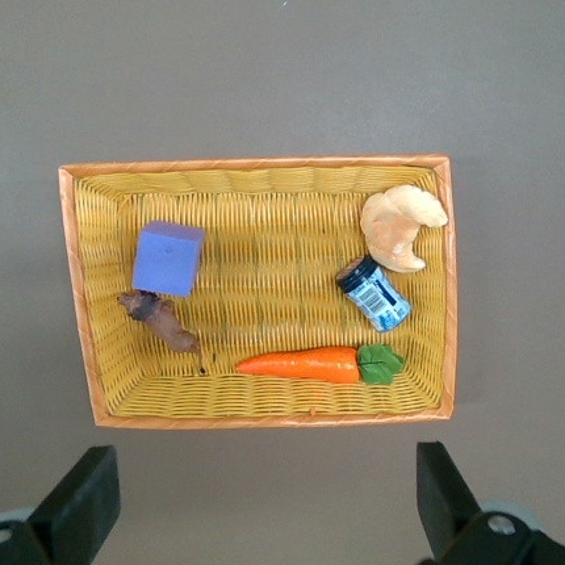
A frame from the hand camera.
(1) Measure how far the yellow tray seen at <260, 166> is from the gripper's fingertips.
Solution: The yellow tray seen at <260, 166> is 14.9 inches away.
